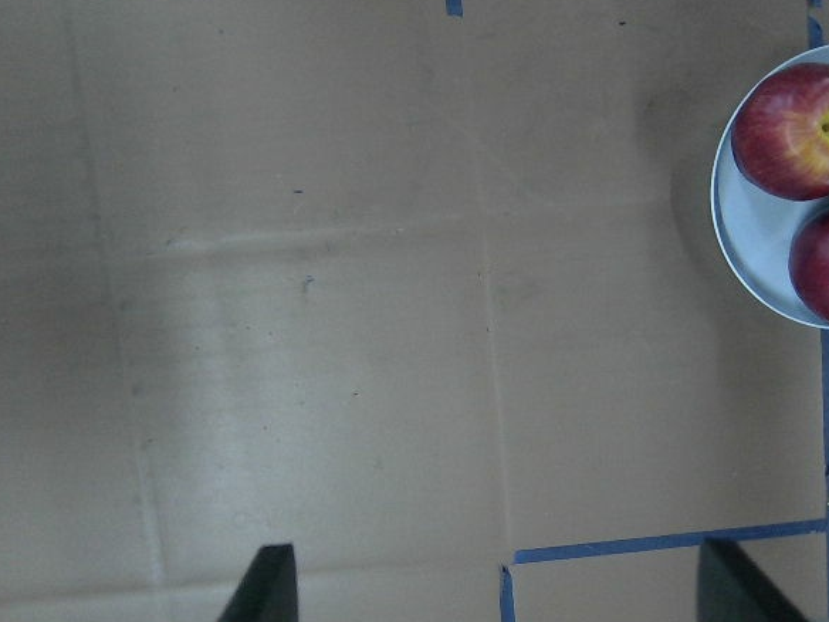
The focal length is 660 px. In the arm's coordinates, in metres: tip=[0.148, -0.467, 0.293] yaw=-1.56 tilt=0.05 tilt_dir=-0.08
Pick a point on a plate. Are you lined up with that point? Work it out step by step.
Plate: at (758, 223)
Spot straight below the gripper: (462, 384)
Gap right in the picture ≈ 0.199 m
Gap up in the picture ≈ 0.106 m
Picture right, in the arm's axes = (cos(yaw), sin(yaw)) = (cos(-1.56), sin(-1.56)) = (0.011, -1.000)
Picture up, in the arm's axes = (-sin(yaw), cos(yaw)) = (1.000, 0.011)
Move = gap right × picture right + gap up × picture up = 0.199 × (0.011, -1.000) + 0.106 × (1.000, 0.011) = (0.108, -0.198) m
Goal = tip + move = (0.148, -0.467) + (0.108, -0.198) = (0.256, -0.665) m
Distance to move = √(0.108² + (-0.198)²) = 0.226 m
Lined up (within 0.02 m)? 0.226 ≥ 0.02, so no
